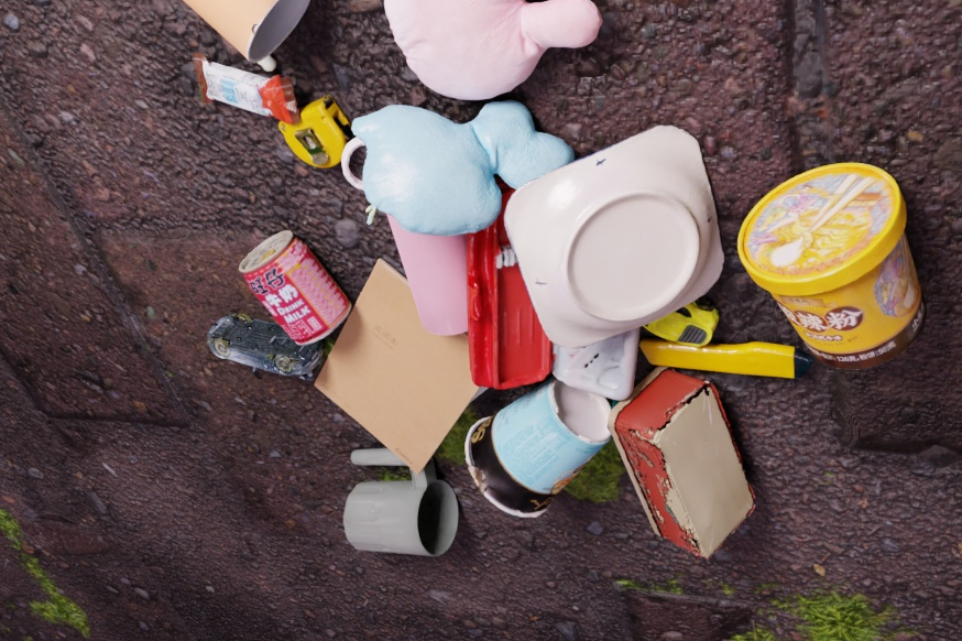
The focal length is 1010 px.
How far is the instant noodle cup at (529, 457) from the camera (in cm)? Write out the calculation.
Edges: (596, 394), (494, 506)
True size ≈ 14.5 cm
Size in pixels = √((596 − 494)² + (506 − 394)²) = 151 px
Distance = focal length × true size / size in pixels = 1010 × 14.5 / 151 = 97.0 cm
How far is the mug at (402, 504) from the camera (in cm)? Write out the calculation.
Edges: (344, 507), (459, 507)
True size ≈ 12.9 cm
Size in pixels = 459 − 344 = 115 px
Distance = focal length × true size / size in pixels = 1010 × 12.9 / 115 = 113.3 cm
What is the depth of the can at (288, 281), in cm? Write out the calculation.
Edges: (258, 244), (332, 332)
True size ≈ 10.9 cm
Size in pixels = √((332 − 258)² + (332 − 244)²) = 115 px
Distance = focal length × true size / size in pixels = 1010 × 10.9 / 115 = 95.7 cm
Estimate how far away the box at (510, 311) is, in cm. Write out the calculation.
Edges: (500, 214), (500, 389)
True size ≈ 14.9 cm
Size in pixels = 389 − 214 = 175 px
Distance = focal length × true size / size in pixels = 1010 × 14.9 / 175 = 86.0 cm
